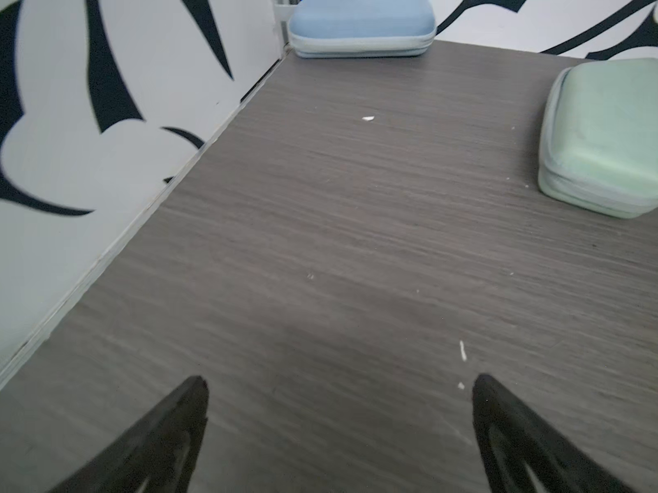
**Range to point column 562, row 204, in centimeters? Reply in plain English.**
Point column 562, row 204 has a depth from the camera of 21.0cm.

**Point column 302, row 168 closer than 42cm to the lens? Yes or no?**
Yes

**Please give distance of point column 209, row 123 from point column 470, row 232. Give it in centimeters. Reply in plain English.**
The vector from point column 209, row 123 to point column 470, row 232 has a length of 31.6cm.

